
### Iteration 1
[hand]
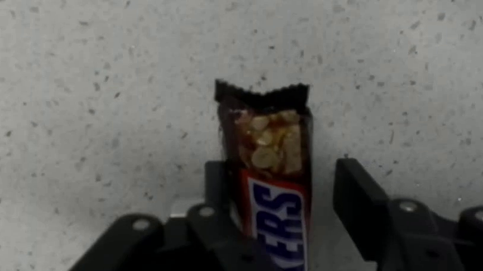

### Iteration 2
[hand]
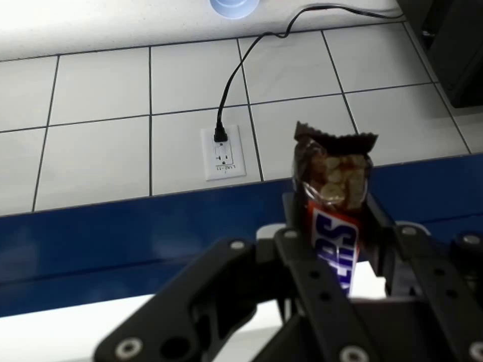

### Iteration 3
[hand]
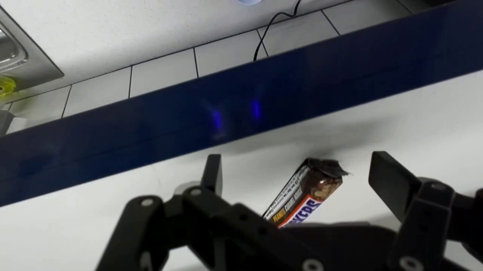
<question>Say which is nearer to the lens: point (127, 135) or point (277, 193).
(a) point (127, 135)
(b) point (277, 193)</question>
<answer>a</answer>
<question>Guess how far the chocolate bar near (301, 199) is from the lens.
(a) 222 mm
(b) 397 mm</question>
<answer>a</answer>
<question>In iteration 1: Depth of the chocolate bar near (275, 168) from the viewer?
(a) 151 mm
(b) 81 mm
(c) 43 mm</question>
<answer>a</answer>
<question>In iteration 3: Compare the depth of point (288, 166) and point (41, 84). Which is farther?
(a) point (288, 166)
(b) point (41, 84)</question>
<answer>b</answer>
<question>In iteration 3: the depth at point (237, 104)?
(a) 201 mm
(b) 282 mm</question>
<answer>a</answer>
